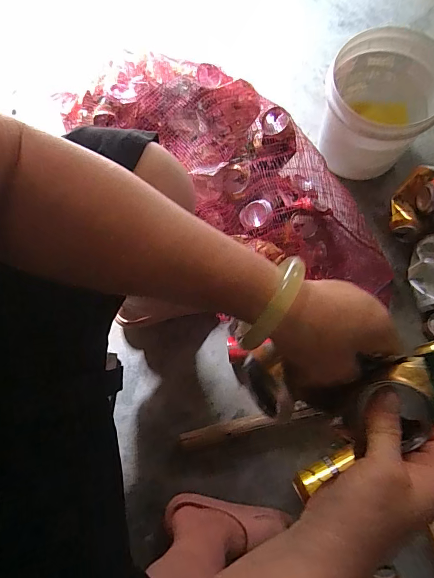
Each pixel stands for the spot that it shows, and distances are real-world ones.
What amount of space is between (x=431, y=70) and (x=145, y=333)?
80.1 cm

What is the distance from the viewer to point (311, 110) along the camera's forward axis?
3.015 ft

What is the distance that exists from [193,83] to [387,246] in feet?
1.785

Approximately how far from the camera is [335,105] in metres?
0.719

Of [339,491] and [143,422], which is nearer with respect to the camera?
[339,491]

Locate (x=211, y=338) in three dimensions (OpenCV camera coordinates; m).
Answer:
(-0.013, 0.107, 0.766)

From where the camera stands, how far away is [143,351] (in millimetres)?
767

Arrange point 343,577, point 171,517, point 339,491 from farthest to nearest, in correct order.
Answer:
point 171,517 → point 339,491 → point 343,577

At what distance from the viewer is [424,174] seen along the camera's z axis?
0.798m

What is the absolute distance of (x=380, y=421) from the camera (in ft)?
0.800

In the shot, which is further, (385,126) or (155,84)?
(155,84)

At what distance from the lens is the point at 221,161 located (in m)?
0.741

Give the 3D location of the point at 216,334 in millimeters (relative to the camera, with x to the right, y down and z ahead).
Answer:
(-3, 98, 767)

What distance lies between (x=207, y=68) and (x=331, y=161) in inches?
13.32

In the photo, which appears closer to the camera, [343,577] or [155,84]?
[343,577]

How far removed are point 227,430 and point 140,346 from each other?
25.0 centimetres

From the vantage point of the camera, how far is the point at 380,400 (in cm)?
25.2

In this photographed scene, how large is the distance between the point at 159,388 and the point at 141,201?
581mm

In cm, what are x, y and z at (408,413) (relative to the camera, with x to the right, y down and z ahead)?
(13.6, 8.9, 25.7)

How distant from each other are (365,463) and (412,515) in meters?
0.035

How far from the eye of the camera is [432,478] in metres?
0.230

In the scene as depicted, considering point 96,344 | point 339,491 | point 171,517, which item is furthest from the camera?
point 171,517

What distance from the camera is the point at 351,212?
754mm
